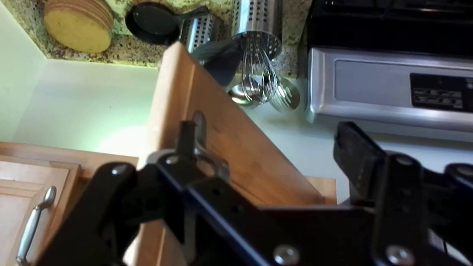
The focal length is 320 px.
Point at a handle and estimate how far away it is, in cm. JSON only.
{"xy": [200, 11], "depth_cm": 84.1}
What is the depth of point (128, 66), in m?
0.964
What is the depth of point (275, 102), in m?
0.755
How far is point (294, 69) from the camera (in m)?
0.921
